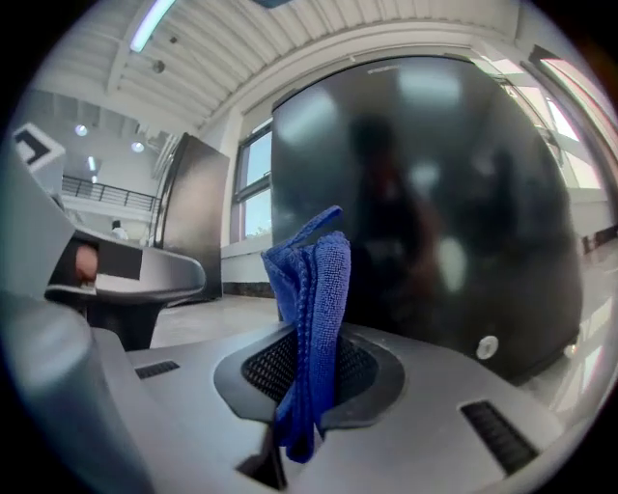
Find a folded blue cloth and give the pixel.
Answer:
(314, 290)

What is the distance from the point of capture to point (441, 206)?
94 mm

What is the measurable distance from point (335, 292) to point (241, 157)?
2153 millimetres

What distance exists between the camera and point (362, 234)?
125mm

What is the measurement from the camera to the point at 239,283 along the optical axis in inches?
38.41

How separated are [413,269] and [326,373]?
9.8cm

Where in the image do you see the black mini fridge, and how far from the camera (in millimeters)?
(435,194), 97 millimeters

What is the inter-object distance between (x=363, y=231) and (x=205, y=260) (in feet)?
3.106

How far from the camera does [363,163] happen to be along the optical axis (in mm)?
127

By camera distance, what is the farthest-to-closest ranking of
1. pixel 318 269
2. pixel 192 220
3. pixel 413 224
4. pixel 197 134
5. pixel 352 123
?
pixel 197 134
pixel 192 220
pixel 352 123
pixel 413 224
pixel 318 269

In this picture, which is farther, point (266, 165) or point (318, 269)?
point (266, 165)

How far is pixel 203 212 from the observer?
0.767m

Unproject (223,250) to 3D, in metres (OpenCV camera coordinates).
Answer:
(-0.724, 0.017, 1.068)

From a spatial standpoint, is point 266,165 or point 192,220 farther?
point 266,165

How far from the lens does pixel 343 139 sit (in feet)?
0.450

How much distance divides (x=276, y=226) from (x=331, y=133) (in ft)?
0.425

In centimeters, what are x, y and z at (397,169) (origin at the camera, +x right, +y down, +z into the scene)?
(7.6, -7.2, 11.2)

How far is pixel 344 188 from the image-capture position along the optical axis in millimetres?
135

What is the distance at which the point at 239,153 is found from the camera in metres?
1.604
